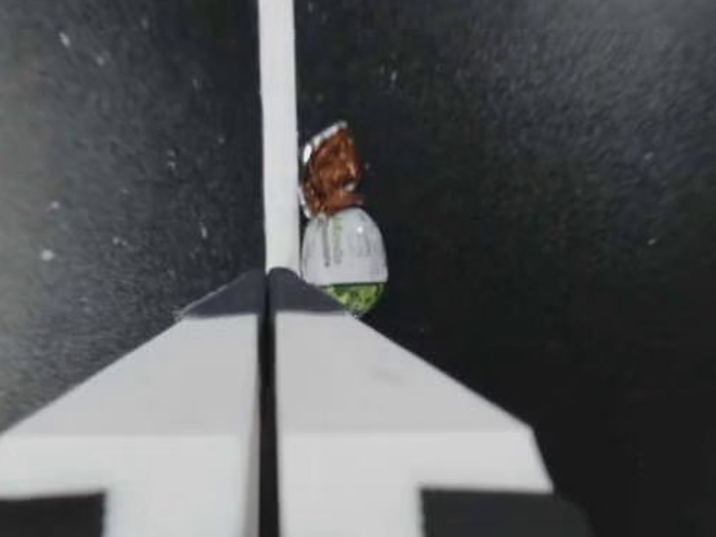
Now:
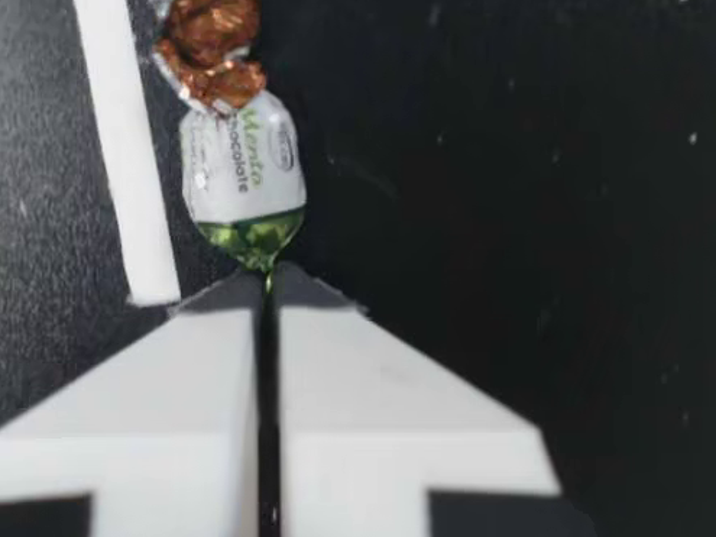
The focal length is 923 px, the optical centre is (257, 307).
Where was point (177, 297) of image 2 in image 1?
hidden
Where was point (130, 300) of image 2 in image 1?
hidden
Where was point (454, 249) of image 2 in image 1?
[488, 298]
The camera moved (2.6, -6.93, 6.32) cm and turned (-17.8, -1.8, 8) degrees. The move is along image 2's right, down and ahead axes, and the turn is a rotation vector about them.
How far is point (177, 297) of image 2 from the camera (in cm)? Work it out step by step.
Same point in image 1: hidden, so can't triangulate
Depth ≈ 15.1 cm
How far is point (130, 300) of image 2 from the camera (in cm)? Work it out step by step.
Same point in image 1: hidden, so can't triangulate
Depth ≈ 15.2 cm
